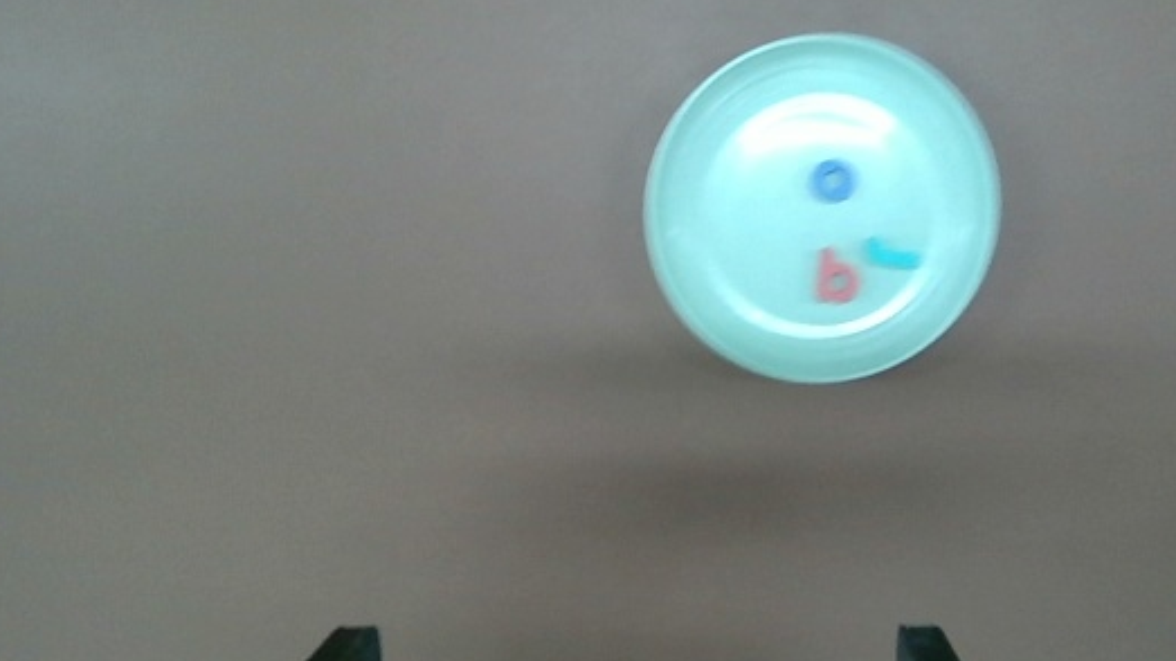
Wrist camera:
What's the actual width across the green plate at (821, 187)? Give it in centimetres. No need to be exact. 20cm
